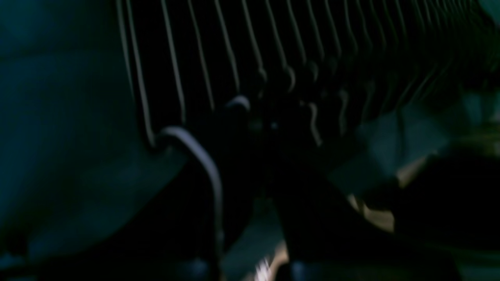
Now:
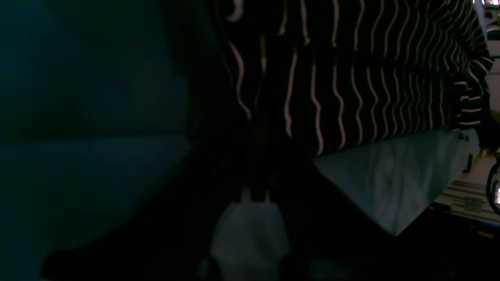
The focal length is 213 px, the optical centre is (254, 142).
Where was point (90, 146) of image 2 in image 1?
[62, 73]
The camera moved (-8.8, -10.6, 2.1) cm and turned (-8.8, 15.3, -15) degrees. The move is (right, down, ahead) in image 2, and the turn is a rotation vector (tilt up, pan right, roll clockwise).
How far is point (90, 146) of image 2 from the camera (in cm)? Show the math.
Match in image 1: (62, 73)
Lens distortion: small
With the camera's turn undone = (62, 73) rotated by (8.8, -15.3, 15) degrees = (-64, -84)
Disparity in y = -84 - 146 = -230 px
Pixels from centre = -84 - 142 = -226 px
Depth = (focal length * move down - pixels from centre * move ahead) / disparity = (213 * (-10.6) - (-226) * 2.1) / (-230) = (-2257.8 - (-474.6)) / (-230) = -1783.2 / (-230) = 7.8 cm
